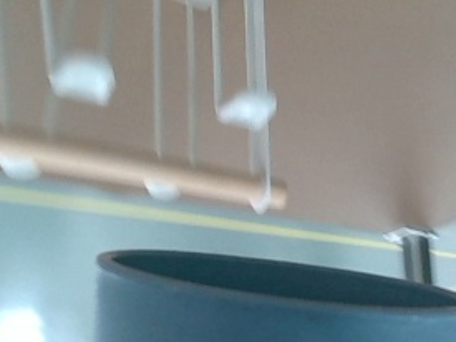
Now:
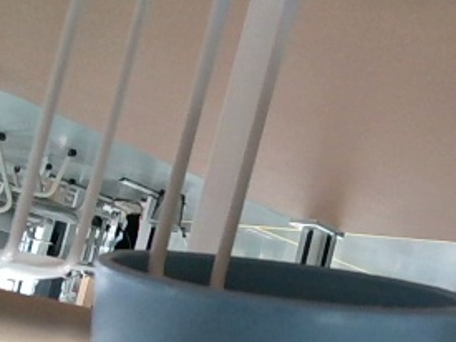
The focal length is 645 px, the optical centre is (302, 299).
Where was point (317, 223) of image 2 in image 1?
[407, 227]
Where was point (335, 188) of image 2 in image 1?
[399, 179]
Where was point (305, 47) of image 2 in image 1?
[311, 52]
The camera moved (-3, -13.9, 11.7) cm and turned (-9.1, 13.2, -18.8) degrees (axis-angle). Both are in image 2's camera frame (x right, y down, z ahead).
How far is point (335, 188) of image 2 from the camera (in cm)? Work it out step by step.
In image 1: (399, 179)
Lens distortion: small
With the camera's turn undone = (399, 179) rotated by (9.1, -13.2, 18.8) degrees = (304, 88)
Disparity in y = 88 - 188 = -100 px
Pixels from centre = 88 - 299 = -211 px
Depth = (focal length × move down - pixels from centre × move ahead) / disparity = (645 × (-13.9) - (-211) × 11.7) / (-100) = (-8965.5 - (-2468.7)) / (-100) = -6496.8 / (-100) = 65.0 cm
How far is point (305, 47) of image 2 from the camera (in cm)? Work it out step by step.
In image 1: (311, 52)
Lens distortion: small
With the camera's turn undone = (311, 52) rotated by (9.1, -13.2, 18.8) degrees = (263, -83)
Disparity in y = -83 - 47 = -130 px
Pixels from centre = -83 - 299 = -382 px
Depth = (focal length × move down - pixels from centre × move ahead) / disparity = (645 × (-13.9) - (-382) × 11.7) / (-130) = (-8965.5 - (-4469.4)) / (-130) = -4496.1 / (-130) = 34.6 cm
